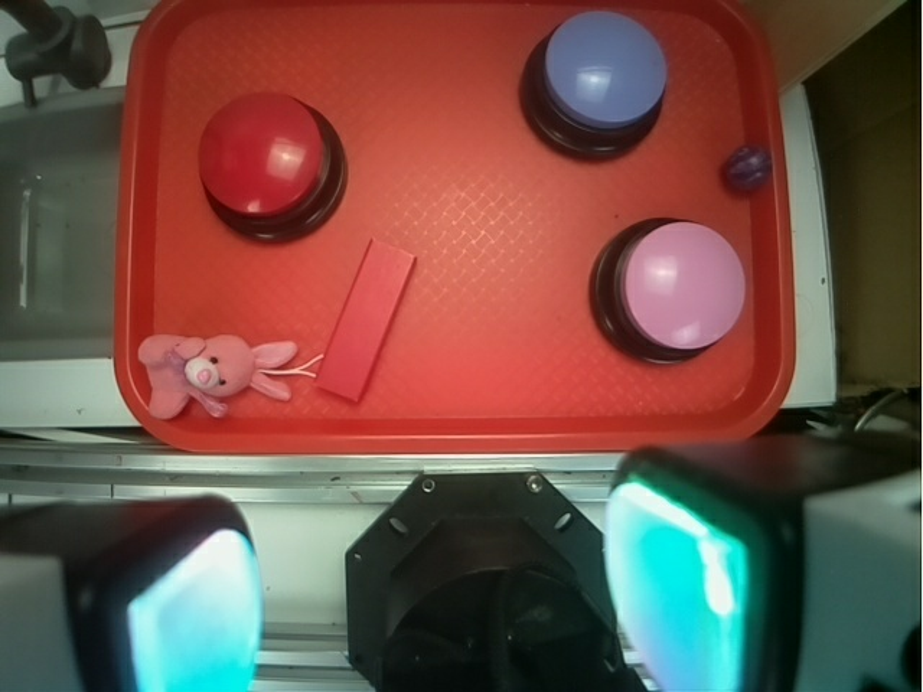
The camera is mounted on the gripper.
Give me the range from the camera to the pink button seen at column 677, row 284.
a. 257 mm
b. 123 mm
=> a
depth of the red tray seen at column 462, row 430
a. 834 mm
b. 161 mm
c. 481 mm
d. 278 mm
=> d
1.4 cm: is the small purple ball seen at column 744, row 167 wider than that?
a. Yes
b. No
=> a
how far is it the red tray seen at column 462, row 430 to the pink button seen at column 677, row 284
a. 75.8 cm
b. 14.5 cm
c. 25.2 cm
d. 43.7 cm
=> b
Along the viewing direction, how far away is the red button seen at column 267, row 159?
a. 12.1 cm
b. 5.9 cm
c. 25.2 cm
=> c
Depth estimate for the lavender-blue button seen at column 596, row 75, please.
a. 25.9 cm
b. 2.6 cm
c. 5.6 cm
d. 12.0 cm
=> a
